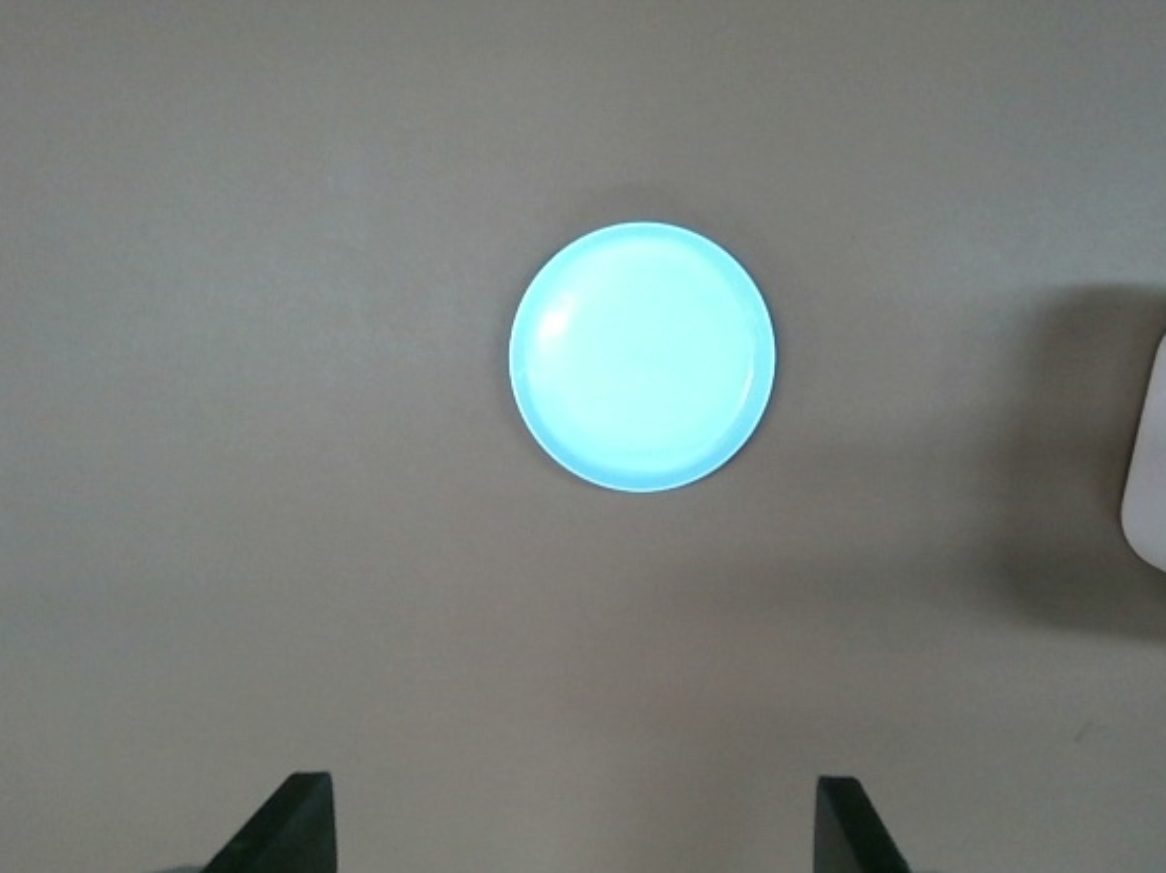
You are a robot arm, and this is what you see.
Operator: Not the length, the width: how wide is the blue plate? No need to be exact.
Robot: 19 cm.
